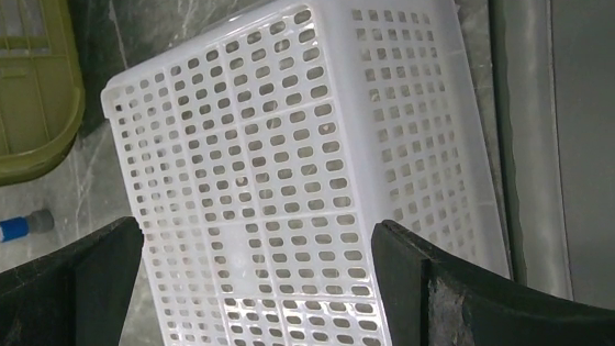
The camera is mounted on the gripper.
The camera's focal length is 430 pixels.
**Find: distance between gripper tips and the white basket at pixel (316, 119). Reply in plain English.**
approx 86 millimeters

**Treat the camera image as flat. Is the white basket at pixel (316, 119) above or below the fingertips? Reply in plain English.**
In the camera image, the white basket at pixel (316, 119) is above the fingertips.

